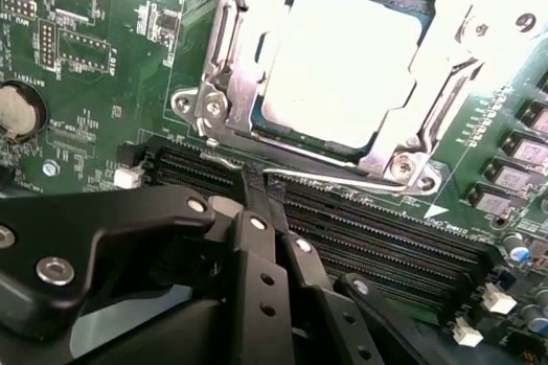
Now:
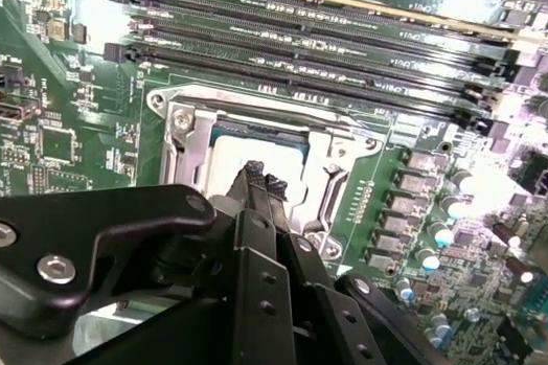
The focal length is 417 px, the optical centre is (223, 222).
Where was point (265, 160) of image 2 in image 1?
[362, 34]
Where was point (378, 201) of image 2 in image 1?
[510, 116]
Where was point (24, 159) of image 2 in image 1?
[30, 10]
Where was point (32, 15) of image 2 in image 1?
out of view
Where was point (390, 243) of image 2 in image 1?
[515, 179]
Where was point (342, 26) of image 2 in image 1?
out of view
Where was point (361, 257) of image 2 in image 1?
[463, 197]
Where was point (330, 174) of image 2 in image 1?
[454, 65]
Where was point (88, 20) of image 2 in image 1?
out of view
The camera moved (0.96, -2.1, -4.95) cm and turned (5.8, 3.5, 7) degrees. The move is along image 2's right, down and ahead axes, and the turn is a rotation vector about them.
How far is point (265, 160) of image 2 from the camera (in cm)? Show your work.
In image 1: (362, 34)
Lens distortion: small
Corrected for the turn = (362, 34) rotated by (-5.8, -3.5, -7) degrees = (309, 72)
Parallax in y = 72 - 160 = -88 px
Pixels from centre = 72 - 222 = -150 px
Depth = (focal length * move down - pixels from centre * move ahead) / parallax = (417 * (-2.1) - (-150) * (-4.95)) / (-88) = (-875.7 - 742.5) / (-88) = -1618.2 / (-88) = 18.4 cm
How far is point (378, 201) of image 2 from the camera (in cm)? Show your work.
In image 1: (510, 116)
Lens distortion: small
Corrected for the turn = (510, 116) rotated by (-5.8, -3.5, -7) degrees = (456, 133)
Parallax in x = 456 - 378 = 78 px
Pixels from centre = 456 - 223 = 233 px
Depth = (focal length * move right - pixels from centre * move ahead) / parallax = (417 * 0.96 - 233 * (-4.95)) / 78 = (400.32 - (-1153.35)) / 78 = 1553.67 / 78 = 19.9 cm
